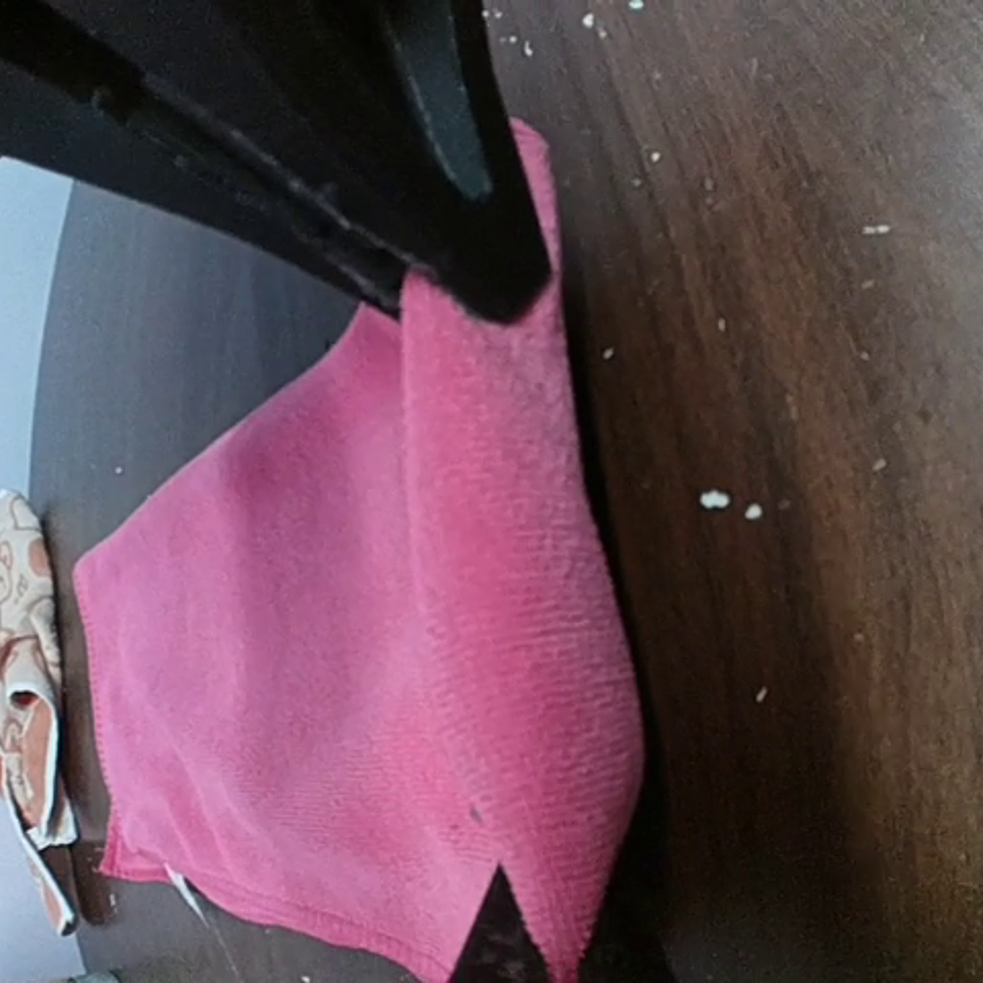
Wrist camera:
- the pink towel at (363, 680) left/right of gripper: Left
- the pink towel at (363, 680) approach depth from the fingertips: 5.4 cm
